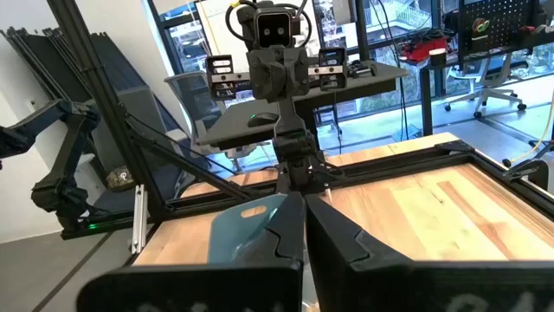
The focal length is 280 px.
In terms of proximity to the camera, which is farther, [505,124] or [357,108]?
[357,108]

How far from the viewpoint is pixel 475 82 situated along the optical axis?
292.9cm

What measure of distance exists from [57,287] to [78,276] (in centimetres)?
12.6

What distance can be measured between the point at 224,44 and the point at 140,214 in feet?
9.164

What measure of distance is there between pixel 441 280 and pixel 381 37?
11.250ft

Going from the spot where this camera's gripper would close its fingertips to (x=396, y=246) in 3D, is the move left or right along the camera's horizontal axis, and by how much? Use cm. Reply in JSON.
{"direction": "right", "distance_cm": 16.7}

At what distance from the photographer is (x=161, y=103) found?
10.762ft

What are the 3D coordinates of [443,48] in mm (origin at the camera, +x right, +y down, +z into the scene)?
(1216, -812, 2097)

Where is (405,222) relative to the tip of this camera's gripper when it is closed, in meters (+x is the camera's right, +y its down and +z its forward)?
(0.201, 0.096, 0.372)

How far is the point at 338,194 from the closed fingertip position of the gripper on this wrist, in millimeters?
523

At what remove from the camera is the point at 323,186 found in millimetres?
629

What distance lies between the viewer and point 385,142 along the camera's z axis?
275.3 cm

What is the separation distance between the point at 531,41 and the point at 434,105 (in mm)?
1627

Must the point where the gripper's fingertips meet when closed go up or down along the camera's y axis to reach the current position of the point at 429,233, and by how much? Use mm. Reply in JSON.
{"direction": "down", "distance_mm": 106}

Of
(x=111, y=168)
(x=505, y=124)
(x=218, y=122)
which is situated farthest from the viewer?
(x=505, y=124)

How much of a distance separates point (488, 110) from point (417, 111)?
735 millimetres

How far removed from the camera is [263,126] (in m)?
1.039

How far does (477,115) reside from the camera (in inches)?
113.69

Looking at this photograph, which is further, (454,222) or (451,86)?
(451,86)

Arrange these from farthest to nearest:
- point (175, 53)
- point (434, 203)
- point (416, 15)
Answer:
point (175, 53), point (416, 15), point (434, 203)

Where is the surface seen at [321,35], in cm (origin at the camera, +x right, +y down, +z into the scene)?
(42.9, -131.4, 306.8)

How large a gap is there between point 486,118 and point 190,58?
337.2 cm

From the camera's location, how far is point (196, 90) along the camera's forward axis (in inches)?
85.93

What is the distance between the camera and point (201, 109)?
89.56 inches

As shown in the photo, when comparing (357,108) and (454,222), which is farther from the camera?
(357,108)

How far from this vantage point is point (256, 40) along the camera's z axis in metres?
0.391

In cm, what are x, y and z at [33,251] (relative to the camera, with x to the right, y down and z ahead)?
(-223.8, 86.2, 248.6)
